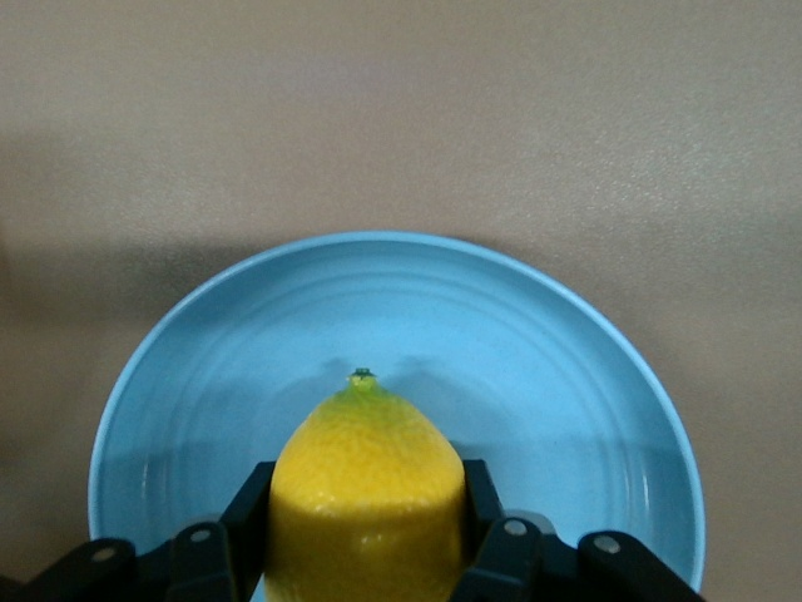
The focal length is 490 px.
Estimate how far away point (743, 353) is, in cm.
16.1
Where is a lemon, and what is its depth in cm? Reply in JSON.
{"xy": [366, 513], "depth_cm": 11.3}
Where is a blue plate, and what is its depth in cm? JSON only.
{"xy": [528, 379], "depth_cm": 15.5}
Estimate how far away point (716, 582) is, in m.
0.172
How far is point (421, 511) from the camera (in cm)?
11.7
